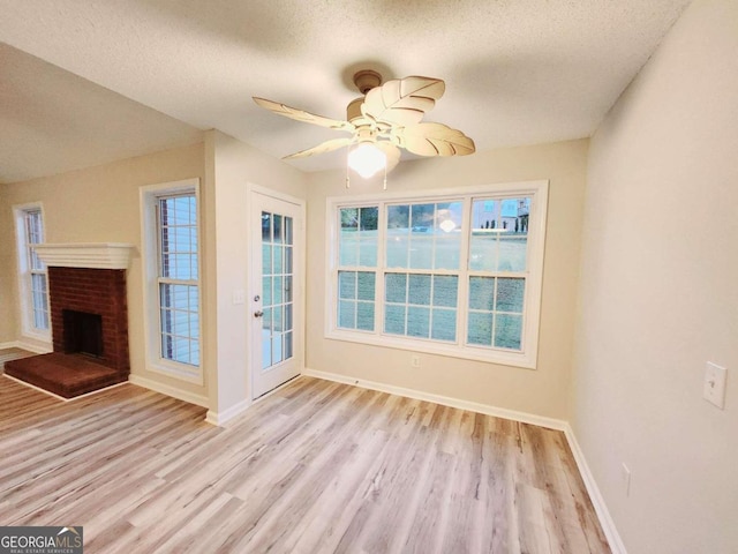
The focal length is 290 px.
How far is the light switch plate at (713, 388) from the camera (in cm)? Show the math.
Opposite edges: (716, 363), (712, 405)
Actual span: about 12.6 cm
Span in the image = sqrt((716 - 712)^2 + (405 - 363)^2) = 42 px
Depth = focal length * actual span / span in the image = 290 * 12.6 / 42 = 87.0 cm
